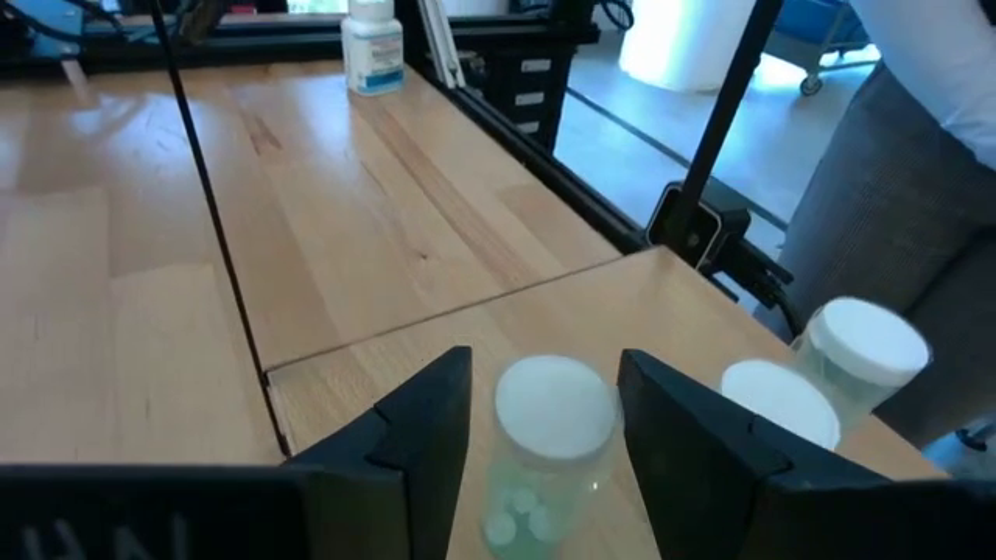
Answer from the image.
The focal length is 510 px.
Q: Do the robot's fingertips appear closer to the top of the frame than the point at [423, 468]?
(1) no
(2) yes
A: 2
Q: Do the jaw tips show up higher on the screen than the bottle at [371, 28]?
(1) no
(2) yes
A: 1
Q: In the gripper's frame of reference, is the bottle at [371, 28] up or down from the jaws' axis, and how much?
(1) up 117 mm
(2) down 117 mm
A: 1
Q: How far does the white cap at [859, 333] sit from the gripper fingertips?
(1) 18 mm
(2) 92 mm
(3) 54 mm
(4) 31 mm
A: 2
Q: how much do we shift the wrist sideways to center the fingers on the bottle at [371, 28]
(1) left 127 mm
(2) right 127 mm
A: 1
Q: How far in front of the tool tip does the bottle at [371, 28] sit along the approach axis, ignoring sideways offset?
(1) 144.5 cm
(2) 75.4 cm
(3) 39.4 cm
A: 3
